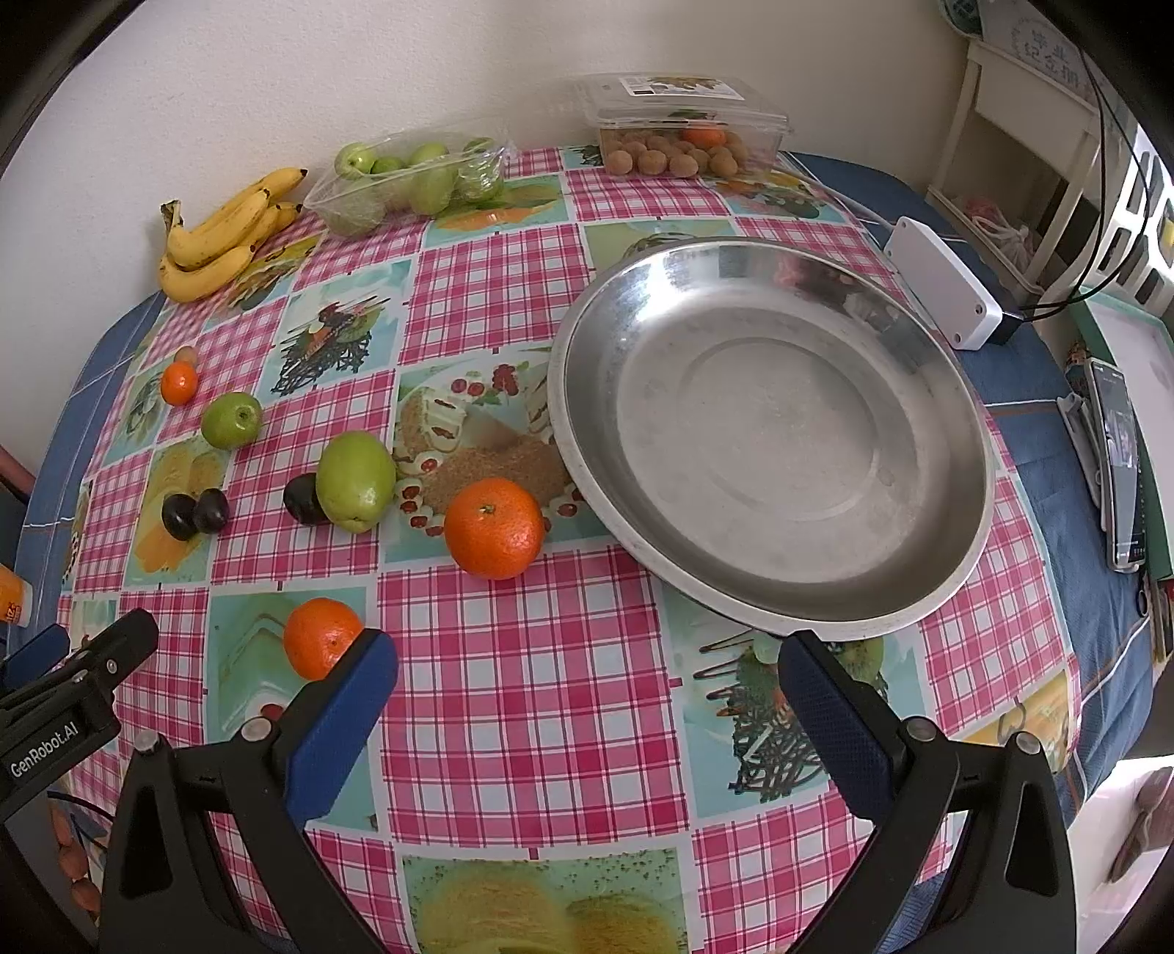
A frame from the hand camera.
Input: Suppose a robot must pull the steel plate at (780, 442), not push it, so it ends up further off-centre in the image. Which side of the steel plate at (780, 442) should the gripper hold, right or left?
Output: right
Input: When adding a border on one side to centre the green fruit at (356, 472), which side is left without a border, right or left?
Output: right
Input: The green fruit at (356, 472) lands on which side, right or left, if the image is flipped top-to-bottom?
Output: left
